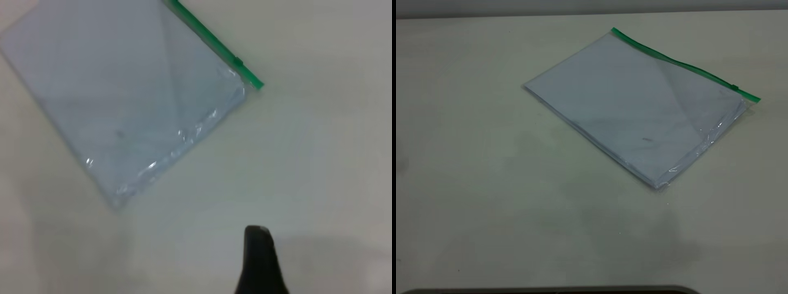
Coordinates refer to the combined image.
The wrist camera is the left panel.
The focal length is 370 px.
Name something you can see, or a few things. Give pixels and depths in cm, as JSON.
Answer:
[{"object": "bag", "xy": [122, 92], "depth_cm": 45.4}, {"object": "zipper", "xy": [211, 40], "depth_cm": 45.1}]

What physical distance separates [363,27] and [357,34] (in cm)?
1.2

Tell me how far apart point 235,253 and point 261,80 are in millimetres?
196

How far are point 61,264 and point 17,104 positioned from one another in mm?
210

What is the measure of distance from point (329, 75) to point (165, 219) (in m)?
0.24

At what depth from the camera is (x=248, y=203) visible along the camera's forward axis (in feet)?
1.30

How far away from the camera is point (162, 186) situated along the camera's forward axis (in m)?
0.42

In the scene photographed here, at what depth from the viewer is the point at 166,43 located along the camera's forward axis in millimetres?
462

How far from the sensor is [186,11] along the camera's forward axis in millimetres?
461

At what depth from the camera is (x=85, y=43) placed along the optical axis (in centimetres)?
47.5

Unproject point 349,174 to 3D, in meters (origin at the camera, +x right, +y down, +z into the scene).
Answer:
(0.165, 0.026, 0.393)

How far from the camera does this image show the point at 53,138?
45.7 cm

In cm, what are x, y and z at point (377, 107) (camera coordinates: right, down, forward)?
(20.1, -4.6, 40.7)

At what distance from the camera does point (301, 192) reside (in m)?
0.39

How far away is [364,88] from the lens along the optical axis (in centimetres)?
41.4
